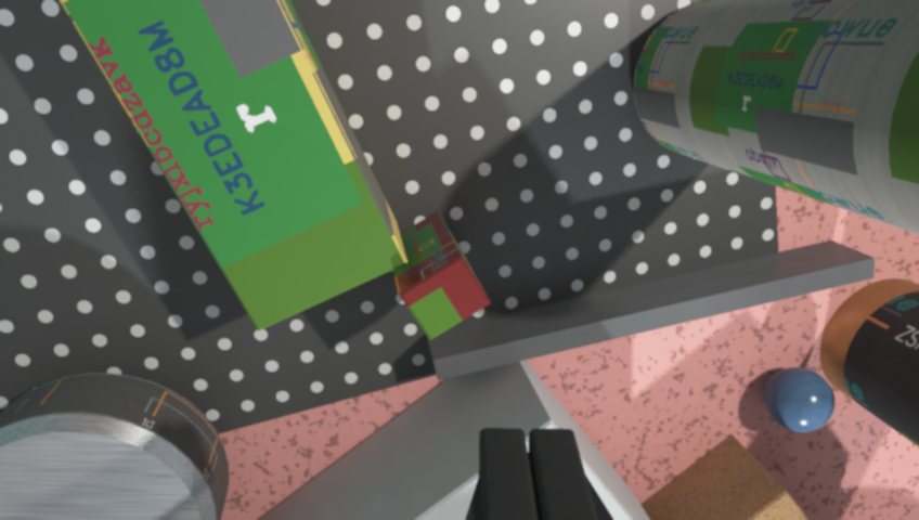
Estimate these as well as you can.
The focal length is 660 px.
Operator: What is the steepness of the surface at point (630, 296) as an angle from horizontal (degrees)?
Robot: roughly 90°
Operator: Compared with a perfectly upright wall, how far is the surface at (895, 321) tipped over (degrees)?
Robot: roughly 0°
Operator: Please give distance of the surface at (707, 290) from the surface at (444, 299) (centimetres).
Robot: roughly 10.9 centimeters
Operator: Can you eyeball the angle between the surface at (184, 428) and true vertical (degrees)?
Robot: roughly 0°
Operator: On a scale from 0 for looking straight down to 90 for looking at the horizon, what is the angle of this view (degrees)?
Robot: roughly 20°
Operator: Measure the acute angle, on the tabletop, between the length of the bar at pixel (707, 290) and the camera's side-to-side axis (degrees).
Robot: roughly 10°
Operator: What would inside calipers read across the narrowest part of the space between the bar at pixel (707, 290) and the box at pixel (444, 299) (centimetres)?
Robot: roughly 2.2 centimeters
